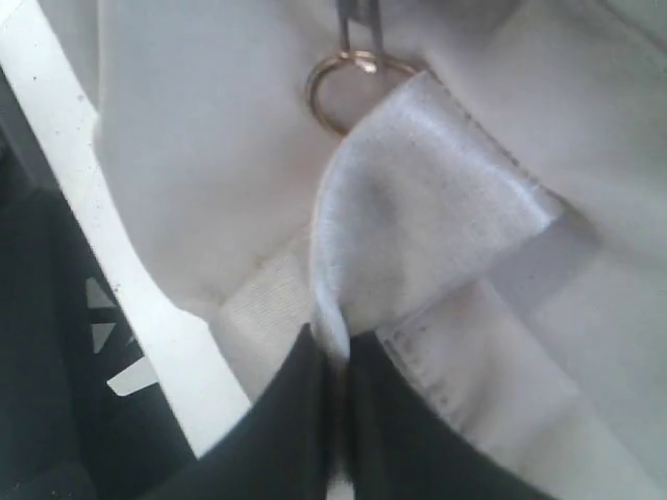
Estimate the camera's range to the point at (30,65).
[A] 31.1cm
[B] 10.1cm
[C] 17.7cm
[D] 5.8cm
A
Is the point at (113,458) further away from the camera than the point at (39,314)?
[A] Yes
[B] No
A
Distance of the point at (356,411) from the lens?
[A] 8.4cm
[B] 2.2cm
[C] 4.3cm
A
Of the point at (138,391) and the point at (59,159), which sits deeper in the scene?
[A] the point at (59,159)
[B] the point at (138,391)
B
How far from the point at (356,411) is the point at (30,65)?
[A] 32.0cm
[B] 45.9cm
A
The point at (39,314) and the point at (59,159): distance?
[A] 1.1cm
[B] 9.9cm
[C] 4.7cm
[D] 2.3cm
B
